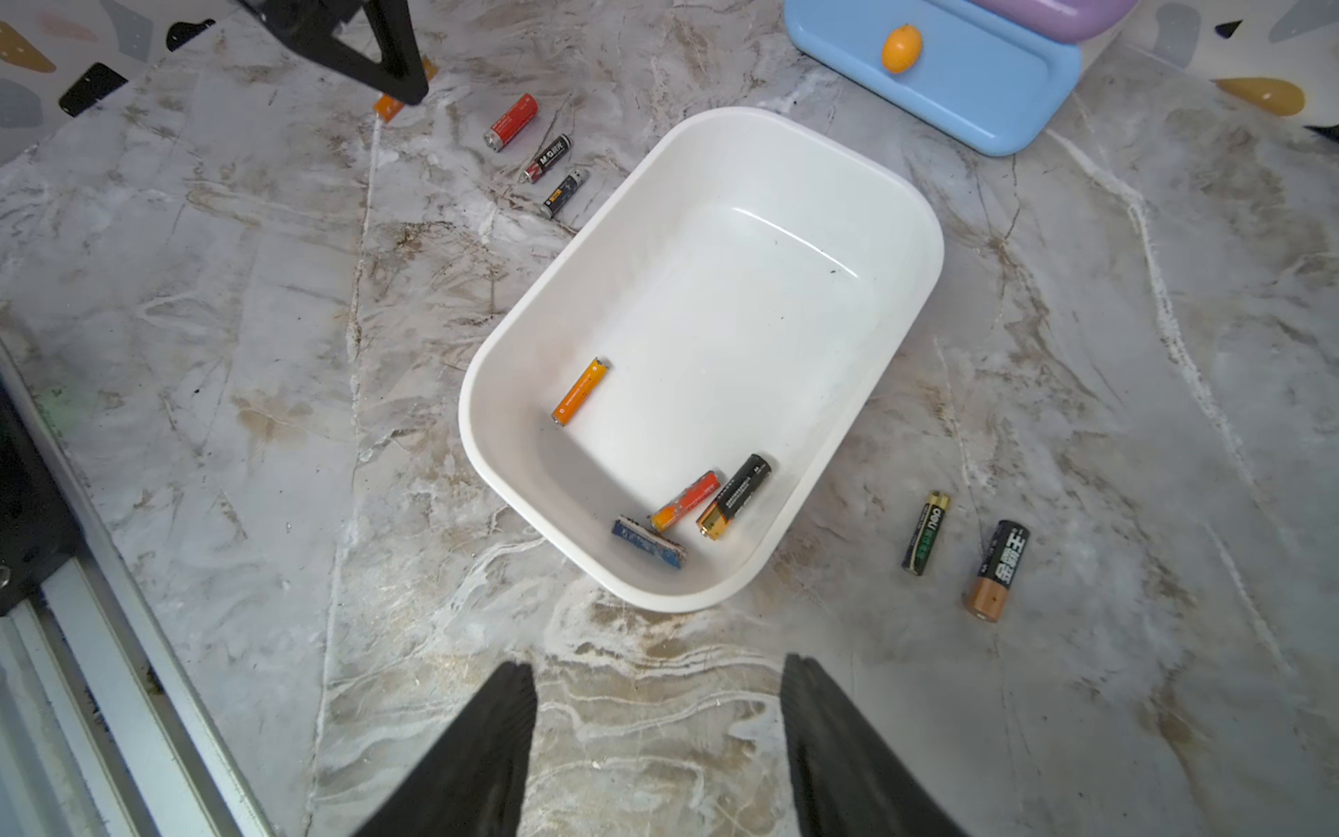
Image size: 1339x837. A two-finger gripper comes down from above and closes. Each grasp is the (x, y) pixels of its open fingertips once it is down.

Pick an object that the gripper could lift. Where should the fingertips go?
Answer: [[497, 112], [536, 147]]

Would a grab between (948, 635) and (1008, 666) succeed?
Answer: No

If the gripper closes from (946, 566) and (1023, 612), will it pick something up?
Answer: Yes

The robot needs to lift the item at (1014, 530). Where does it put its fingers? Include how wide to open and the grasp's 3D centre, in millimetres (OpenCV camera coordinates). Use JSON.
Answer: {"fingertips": [[958, 550], [1025, 589]], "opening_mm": 35, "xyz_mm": [172, 75, 244]}

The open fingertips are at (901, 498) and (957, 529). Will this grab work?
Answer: Yes

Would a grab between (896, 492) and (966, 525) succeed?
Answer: Yes

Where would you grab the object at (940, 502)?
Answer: [[892, 518], [951, 548]]

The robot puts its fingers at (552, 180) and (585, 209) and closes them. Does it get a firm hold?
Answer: Yes

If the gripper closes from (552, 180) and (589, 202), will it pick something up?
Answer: Yes

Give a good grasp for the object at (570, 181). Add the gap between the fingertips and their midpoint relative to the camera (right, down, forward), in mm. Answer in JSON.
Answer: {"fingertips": [[527, 230], [603, 169]], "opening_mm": 72, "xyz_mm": [-68, -146, 339]}

